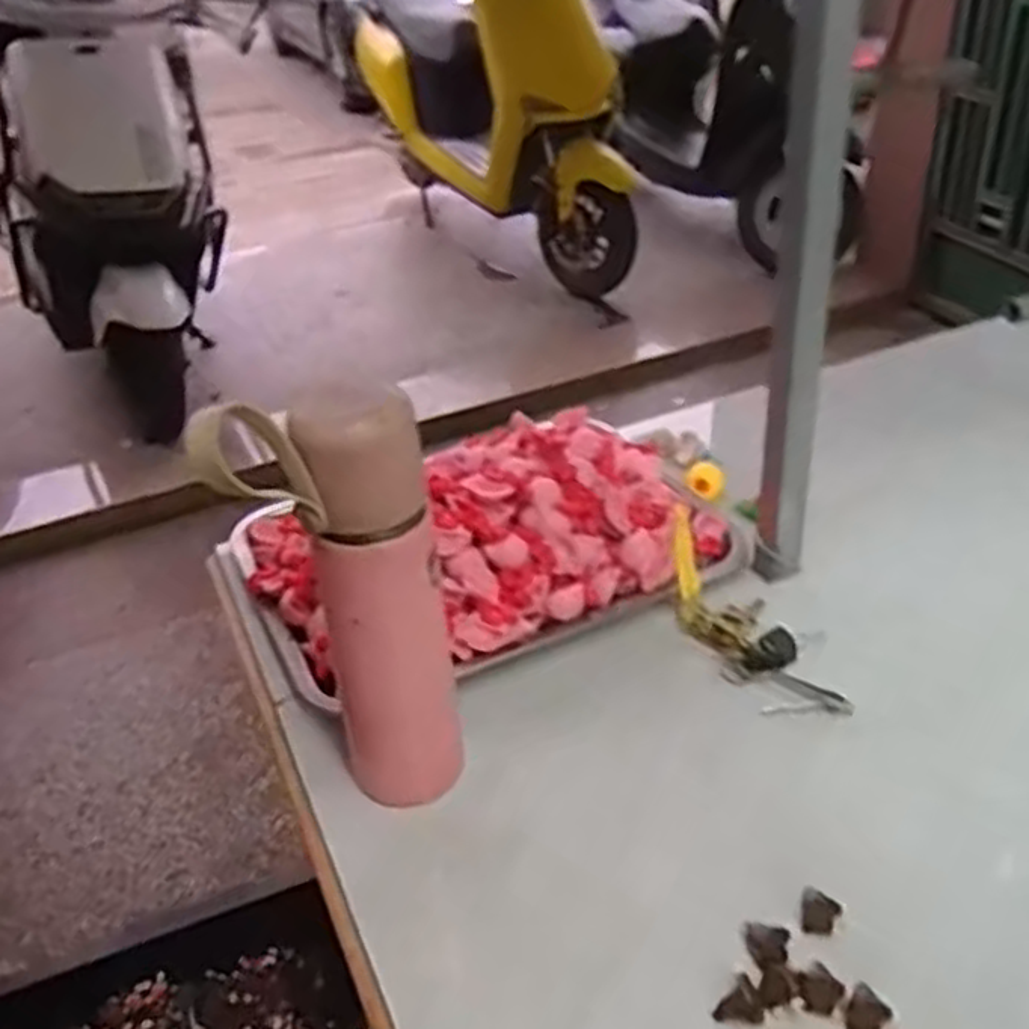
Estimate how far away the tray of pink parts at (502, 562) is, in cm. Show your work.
Edge pixels: (290, 681), (733, 516)
True span ≈ 36.2 cm
Span in the image = √((733 - 290)² + (681 - 516)²) = 473 px
Focal length ≈ 990 px
Distance = focal length × true span / span in the image = 990 × 36.2 / 473 = 75.8 cm
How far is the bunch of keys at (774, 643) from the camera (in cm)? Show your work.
Edge pixels: (676, 506), (848, 714)
True span ≈ 18.8 cm
Span in the image = √((848 - 676)² + (714 - 506)²) = 270 px
Distance = focal length × true span / span in the image = 990 × 18.8 / 270 = 68.9 cm
